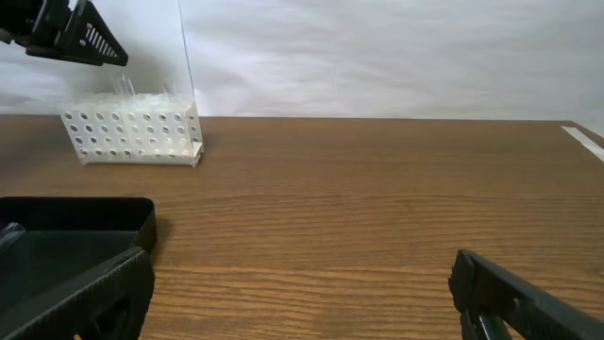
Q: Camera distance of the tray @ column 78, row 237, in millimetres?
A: 335 millimeters.
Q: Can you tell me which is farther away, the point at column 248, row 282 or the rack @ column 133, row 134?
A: The rack @ column 133, row 134.
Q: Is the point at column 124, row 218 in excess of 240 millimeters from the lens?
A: Yep.
